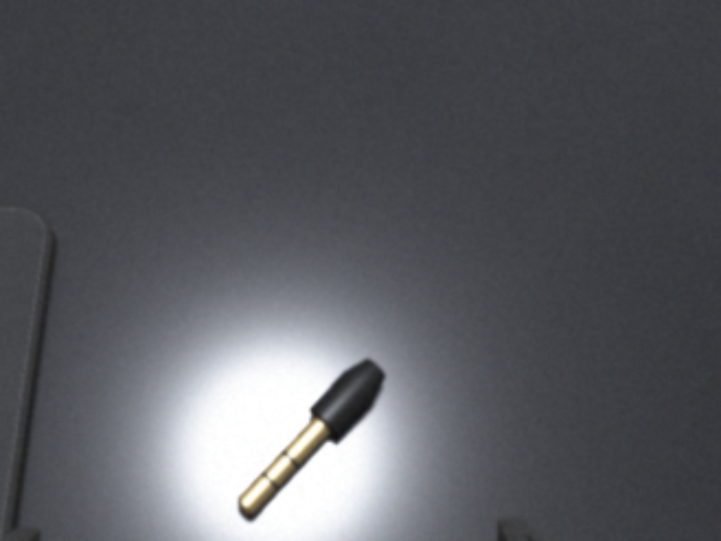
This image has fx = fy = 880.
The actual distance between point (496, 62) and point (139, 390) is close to 6 inches.
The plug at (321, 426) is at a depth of 9 inches.
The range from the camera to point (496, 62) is 11 inches.
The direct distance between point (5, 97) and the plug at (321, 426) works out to 6 inches.
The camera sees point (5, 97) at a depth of 11 inches.
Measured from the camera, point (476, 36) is 12 inches away.
